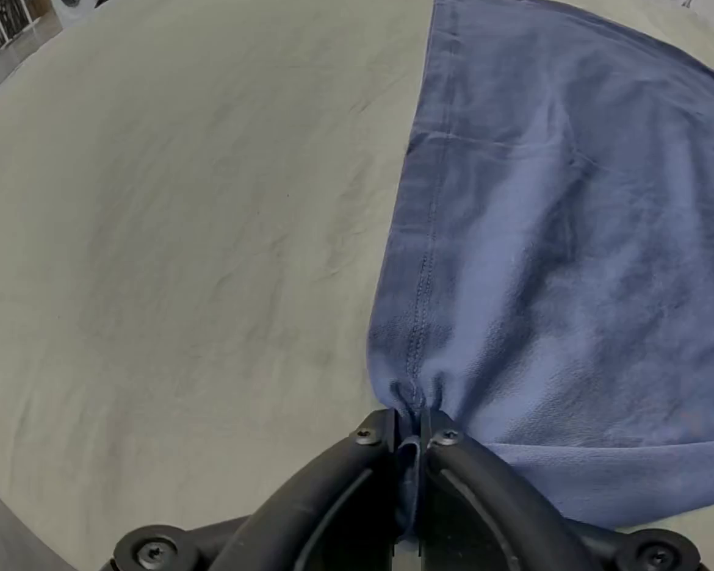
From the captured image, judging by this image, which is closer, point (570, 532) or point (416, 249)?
point (570, 532)

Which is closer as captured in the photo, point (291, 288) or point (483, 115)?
point (291, 288)

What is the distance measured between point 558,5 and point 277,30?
317mm

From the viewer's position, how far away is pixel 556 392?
112 millimetres

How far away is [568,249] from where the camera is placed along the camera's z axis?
0.446ft

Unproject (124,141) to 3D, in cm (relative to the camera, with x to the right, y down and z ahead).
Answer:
(-16.5, -9.4, 19.6)

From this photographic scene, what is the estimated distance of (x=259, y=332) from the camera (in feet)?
0.436

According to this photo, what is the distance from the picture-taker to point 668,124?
0.171m

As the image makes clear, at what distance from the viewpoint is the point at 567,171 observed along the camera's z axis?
15.2cm

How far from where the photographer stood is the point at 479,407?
11.6cm

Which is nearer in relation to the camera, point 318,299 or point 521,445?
point 521,445

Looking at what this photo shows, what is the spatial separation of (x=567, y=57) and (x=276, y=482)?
1.131 feet

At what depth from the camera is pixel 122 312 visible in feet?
0.462

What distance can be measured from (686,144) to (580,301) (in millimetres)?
185

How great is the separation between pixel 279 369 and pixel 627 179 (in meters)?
0.205

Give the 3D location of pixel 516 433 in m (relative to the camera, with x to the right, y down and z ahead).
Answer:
(0.056, 0.055, 0.110)

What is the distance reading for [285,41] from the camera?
234 millimetres

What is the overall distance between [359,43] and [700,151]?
0.280 meters

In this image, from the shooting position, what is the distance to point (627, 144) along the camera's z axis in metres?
0.163

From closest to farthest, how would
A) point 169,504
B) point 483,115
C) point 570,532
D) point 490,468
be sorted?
point 570,532 < point 490,468 < point 169,504 < point 483,115

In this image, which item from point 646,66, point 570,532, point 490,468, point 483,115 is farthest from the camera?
point 646,66

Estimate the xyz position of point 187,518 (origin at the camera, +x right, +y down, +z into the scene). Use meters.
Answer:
(-0.067, 0.087, 0.104)

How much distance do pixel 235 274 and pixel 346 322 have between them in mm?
53
